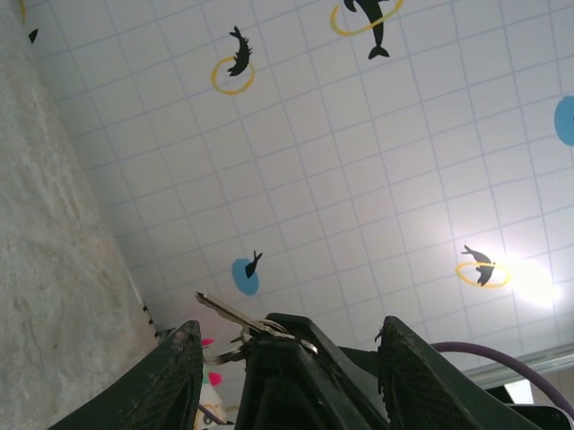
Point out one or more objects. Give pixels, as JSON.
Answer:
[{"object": "key", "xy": [230, 313]}]

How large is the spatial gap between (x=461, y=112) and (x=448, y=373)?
2.327 feet

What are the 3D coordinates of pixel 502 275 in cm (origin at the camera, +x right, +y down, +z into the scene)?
(46.0, 12.5, 74.0)

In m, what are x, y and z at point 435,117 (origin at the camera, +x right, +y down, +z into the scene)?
(0.284, -0.188, 0.665)

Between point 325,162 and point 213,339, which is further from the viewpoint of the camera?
point 213,339

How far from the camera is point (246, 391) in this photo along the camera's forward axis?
11.4cm

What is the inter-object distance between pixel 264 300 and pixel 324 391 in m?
0.656

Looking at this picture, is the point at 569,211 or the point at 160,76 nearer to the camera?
the point at 160,76

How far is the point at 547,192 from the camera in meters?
0.699

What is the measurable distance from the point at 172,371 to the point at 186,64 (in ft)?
2.201

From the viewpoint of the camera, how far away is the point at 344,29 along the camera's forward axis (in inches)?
24.85

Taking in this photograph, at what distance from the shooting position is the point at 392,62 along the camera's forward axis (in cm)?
64.4

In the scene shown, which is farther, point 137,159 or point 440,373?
point 137,159

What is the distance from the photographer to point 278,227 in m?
0.710

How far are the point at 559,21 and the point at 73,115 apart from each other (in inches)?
36.08

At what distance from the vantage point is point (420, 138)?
673mm

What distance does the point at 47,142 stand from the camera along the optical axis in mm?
536

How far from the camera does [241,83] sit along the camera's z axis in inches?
25.57
